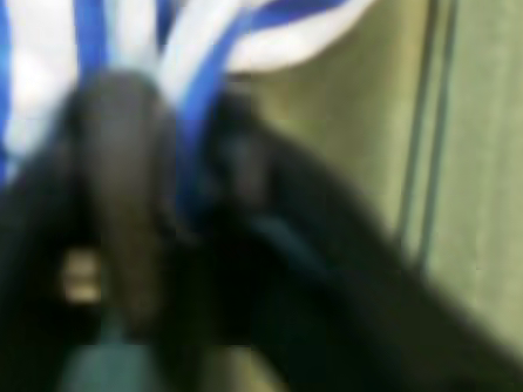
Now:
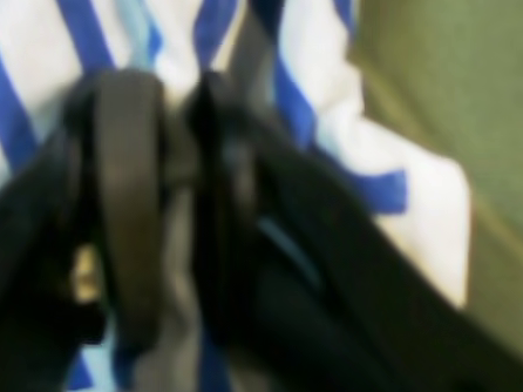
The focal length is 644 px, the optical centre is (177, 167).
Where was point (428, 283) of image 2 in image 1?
on the gripper
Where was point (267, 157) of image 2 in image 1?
on the gripper
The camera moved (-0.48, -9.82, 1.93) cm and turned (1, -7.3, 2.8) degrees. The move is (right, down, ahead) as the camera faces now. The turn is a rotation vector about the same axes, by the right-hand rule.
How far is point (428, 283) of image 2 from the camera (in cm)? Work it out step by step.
Match in image 1: it moves with the camera, so can't triangulate
Depth ≈ 7.0 cm
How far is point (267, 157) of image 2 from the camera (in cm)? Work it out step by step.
Match in image 1: it moves with the camera, so can't triangulate
Depth ≈ 9.2 cm
